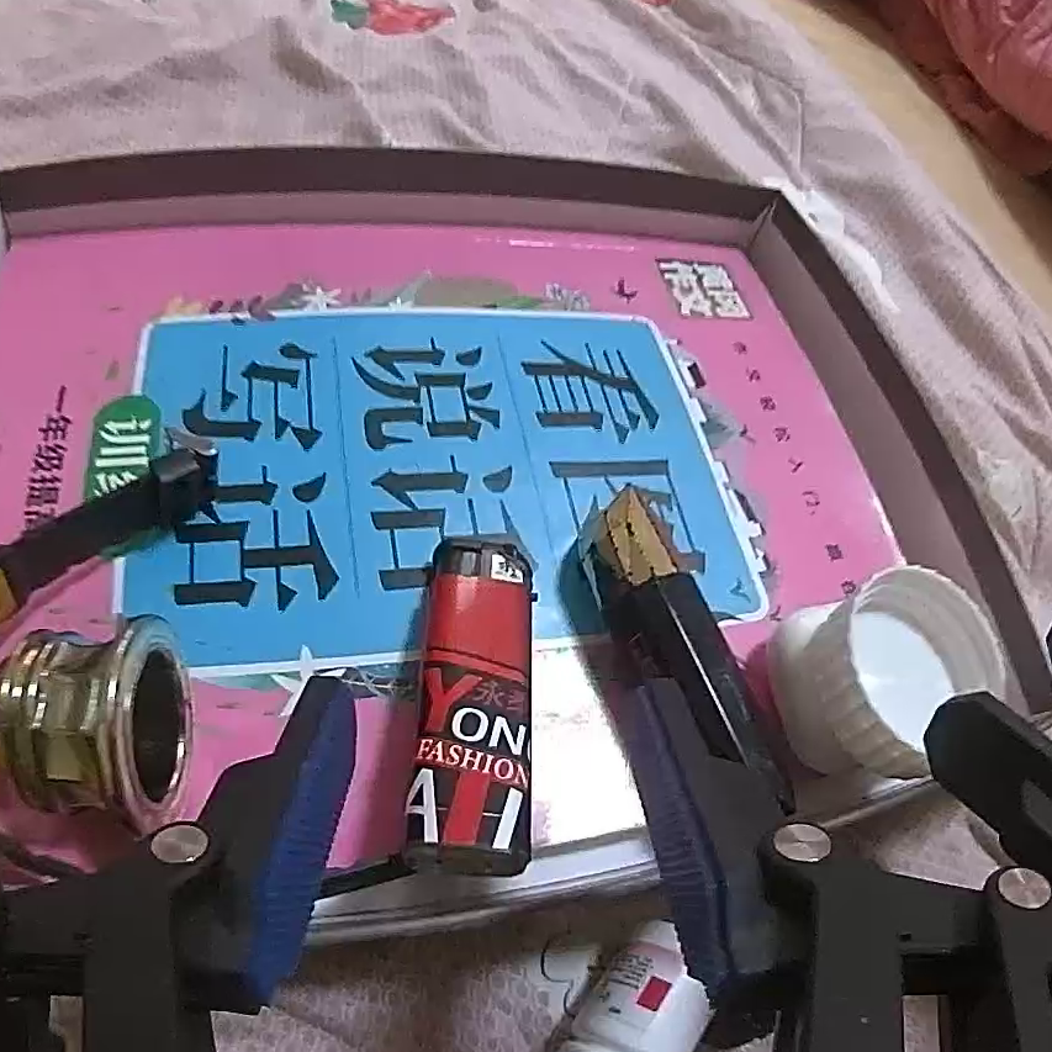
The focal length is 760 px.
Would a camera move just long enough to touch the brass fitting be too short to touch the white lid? yes
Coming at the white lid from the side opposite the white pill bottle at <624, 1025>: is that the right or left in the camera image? right
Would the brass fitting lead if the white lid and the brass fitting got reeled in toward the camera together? yes
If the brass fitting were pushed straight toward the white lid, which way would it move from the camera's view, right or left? right
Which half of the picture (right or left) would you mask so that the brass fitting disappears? left
